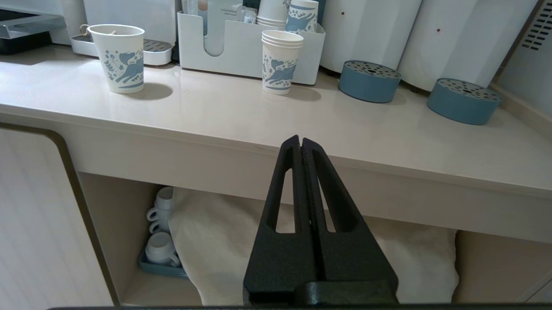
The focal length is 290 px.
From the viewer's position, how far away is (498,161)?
42.9 cm

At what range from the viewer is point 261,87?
55.4 cm

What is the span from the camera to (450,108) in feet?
1.79

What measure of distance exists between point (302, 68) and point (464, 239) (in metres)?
0.57

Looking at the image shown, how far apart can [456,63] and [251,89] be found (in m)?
0.42

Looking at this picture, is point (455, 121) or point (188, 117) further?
point (455, 121)

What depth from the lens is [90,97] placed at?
16.77 inches

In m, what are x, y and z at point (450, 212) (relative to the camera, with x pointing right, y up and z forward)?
(0.258, -0.085, 0.422)

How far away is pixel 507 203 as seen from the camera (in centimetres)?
40.2

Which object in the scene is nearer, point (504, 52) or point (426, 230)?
point (504, 52)

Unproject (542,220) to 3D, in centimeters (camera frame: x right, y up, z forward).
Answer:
(38.9, -9.6, 41.6)

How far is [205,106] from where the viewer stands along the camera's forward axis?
17.80 inches

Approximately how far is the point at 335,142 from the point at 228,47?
294mm

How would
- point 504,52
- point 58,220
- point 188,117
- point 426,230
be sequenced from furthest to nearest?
1. point 426,230
2. point 504,52
3. point 58,220
4. point 188,117

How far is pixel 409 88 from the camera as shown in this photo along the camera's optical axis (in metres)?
0.68

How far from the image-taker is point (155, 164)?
1.366 ft

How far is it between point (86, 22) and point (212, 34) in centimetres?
29.5

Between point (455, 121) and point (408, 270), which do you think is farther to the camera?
point (408, 270)

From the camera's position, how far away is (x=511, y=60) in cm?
71.0

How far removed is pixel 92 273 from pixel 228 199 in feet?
1.02

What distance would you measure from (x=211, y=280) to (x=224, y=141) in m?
0.43

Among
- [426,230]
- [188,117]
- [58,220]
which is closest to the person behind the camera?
[188,117]

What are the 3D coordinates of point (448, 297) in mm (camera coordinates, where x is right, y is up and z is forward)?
(411, -339, 677)
